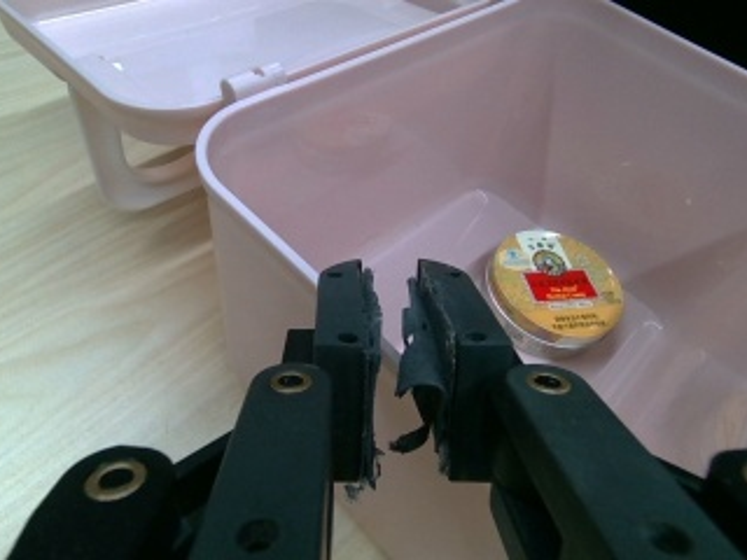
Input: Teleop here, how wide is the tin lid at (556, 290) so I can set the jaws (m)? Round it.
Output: 0.07 metres.
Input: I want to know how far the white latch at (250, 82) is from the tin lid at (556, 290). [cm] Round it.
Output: 18 centimetres.
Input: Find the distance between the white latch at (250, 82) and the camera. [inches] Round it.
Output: 6 inches.
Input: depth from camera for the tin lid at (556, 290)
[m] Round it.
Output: 0.26 metres.
